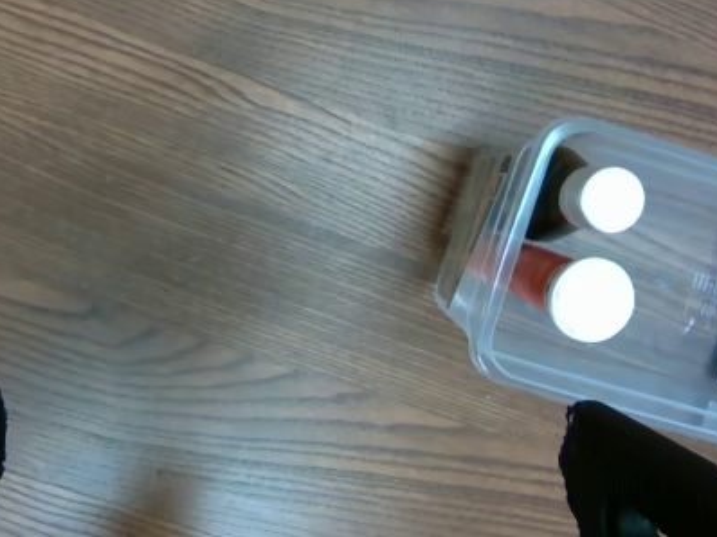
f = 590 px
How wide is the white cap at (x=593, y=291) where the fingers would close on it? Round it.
Around 3 cm, I'd say.
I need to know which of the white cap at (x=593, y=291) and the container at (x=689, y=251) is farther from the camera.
I think the container.
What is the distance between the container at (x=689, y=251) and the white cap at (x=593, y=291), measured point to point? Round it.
About 21 cm apart.
